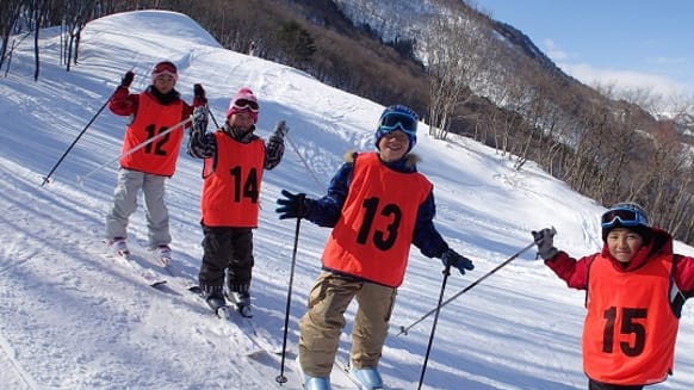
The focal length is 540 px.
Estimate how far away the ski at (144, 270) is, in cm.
418.4
